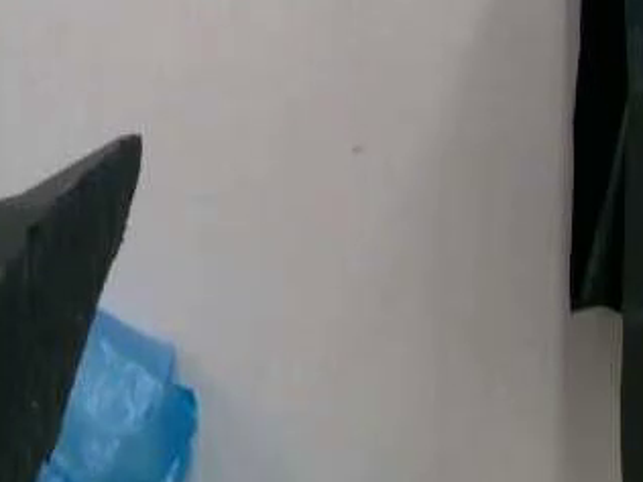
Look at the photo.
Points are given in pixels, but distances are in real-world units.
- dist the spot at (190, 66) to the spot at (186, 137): 3.8 cm.
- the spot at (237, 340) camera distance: 50.0 cm.
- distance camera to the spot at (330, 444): 51.5 cm.
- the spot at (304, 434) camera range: 51.4 cm.
